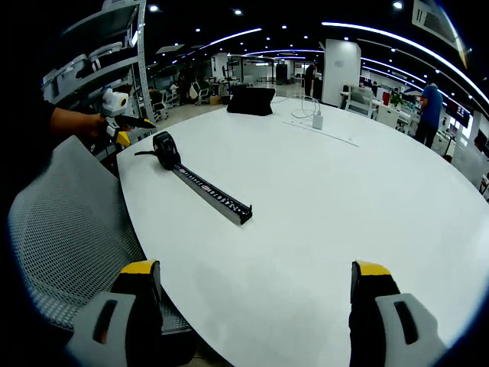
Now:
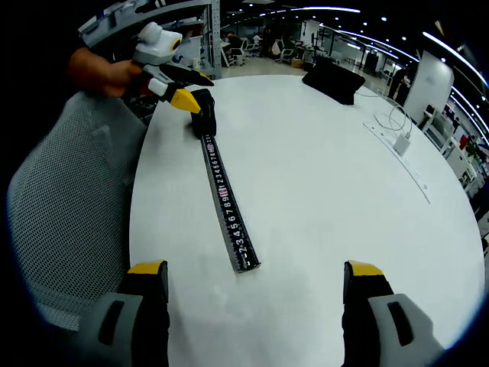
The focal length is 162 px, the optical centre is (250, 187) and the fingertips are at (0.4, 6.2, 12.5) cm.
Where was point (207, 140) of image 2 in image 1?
[177, 167]
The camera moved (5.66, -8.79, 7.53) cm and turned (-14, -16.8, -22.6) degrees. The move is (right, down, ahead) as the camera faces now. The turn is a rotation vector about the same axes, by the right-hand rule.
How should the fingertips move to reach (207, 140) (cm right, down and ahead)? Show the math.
Same point in image 1: (177, 167)
Lens distortion: too large to triangulate
Depth ≈ 27.6 cm
Right of the camera ≈ -7.8 cm
Down from the camera ≈ -8.5 cm
From the fingertips = (right, down, depth) − fingertips = (-7.8, -8.5, 27.6) − (0.4, 6.2, 12.5) = (-8.2, -14.7, 15.1) cm
Would closing now pinch that exact spot? no
